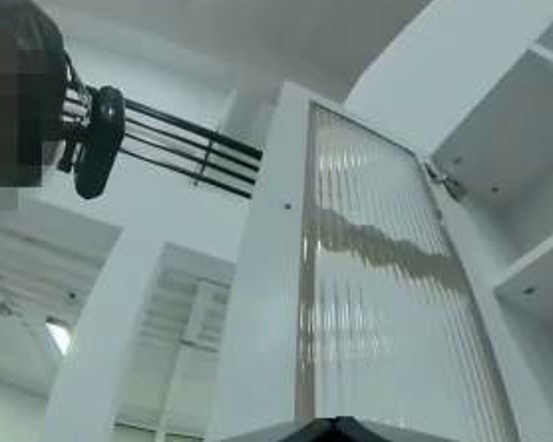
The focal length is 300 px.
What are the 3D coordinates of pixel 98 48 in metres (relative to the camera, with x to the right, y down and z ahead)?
(-2.017, -1.943, 3.093)

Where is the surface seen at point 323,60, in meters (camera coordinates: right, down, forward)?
(0.605, -2.340, 4.190)

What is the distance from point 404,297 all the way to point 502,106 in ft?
1.425

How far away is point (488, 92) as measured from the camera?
0.425 metres

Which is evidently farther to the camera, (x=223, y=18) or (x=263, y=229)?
(x=223, y=18)

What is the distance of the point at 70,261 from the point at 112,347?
1325mm

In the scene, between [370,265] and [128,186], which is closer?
[370,265]

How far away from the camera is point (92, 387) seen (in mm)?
907

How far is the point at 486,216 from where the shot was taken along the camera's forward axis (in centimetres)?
50.1

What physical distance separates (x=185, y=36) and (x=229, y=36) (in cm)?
60.7

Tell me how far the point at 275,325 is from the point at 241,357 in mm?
32

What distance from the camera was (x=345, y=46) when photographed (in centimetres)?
402.8

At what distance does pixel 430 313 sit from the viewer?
243 millimetres

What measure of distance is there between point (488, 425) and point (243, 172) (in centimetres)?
236.7

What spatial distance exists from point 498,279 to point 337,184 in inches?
8.97

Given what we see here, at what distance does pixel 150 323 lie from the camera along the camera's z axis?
247.8cm

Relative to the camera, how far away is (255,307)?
0.623 feet

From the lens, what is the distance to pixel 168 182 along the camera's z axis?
1.687 m

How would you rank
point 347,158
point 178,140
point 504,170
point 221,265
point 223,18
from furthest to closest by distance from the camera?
point 223,18, point 178,140, point 221,265, point 504,170, point 347,158

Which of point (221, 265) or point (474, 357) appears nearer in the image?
point (474, 357)

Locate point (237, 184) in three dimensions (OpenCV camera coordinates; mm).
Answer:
(-296, -281, 2335)

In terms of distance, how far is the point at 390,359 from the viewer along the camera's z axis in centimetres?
19.5

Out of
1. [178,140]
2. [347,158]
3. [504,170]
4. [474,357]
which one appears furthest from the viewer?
[178,140]
